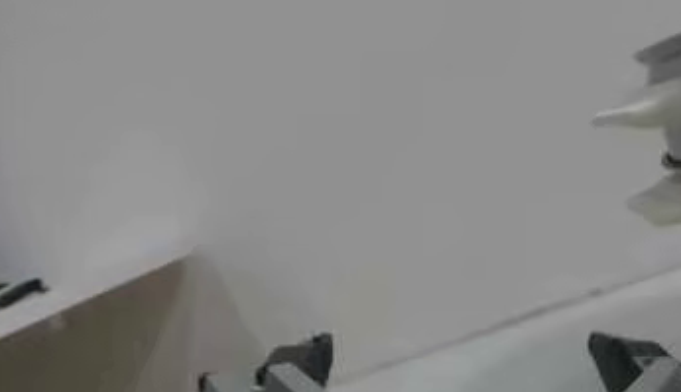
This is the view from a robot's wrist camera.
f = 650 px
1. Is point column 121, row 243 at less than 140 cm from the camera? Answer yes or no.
yes
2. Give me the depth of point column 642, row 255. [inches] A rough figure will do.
26 in
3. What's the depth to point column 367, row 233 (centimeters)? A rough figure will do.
71 cm
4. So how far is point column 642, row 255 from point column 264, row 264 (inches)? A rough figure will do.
16 in
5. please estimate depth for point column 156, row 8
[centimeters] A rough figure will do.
73 cm
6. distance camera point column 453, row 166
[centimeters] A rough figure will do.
69 cm
